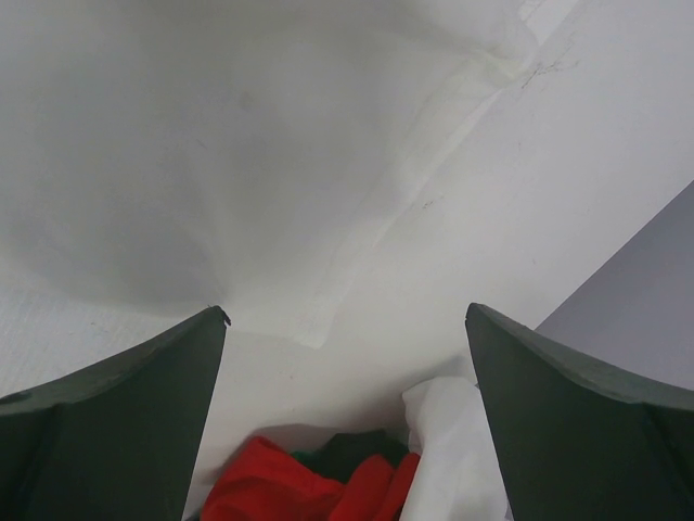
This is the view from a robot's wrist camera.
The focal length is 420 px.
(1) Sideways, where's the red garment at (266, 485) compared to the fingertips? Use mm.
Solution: Left by 47 millimeters
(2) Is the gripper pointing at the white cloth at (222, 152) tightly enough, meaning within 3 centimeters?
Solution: No
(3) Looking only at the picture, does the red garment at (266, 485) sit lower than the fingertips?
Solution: Yes
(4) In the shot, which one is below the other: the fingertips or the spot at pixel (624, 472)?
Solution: The spot at pixel (624, 472)
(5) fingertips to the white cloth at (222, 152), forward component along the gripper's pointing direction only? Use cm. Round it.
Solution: Approximately 4 centimeters
